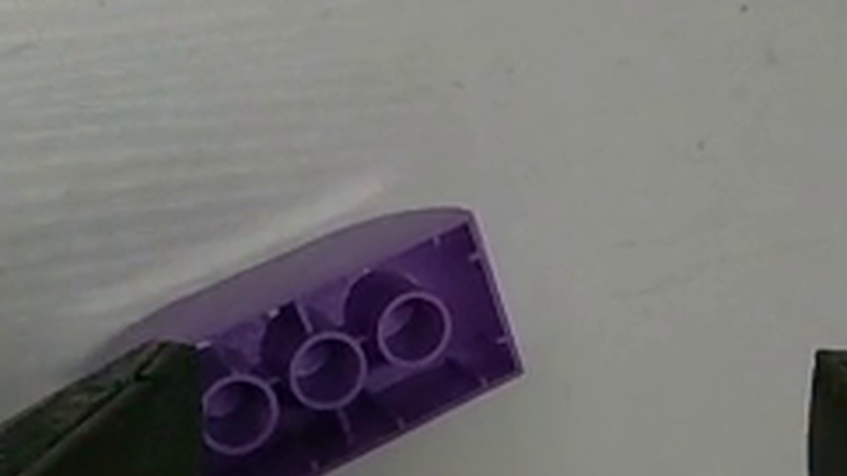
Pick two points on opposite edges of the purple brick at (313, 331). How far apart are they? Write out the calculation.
Actual span ≈ 3.6 cm
Edges: (280, 256), (367, 451)
Span in pixels = √((367 - 280)² + (451 - 256)²) = 214 px
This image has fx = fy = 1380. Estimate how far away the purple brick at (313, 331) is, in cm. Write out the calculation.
Depth = focal length · actual span / span in pixels = 1380 · 3.6 / 214 = 23.2 cm
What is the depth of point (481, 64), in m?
0.250
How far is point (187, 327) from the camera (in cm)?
22.0
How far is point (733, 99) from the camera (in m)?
0.277
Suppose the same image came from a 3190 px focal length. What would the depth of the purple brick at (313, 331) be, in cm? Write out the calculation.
Depth = focal length · actual span / span in pixels = 3190 · 3.6 / 214 = 53.7 cm
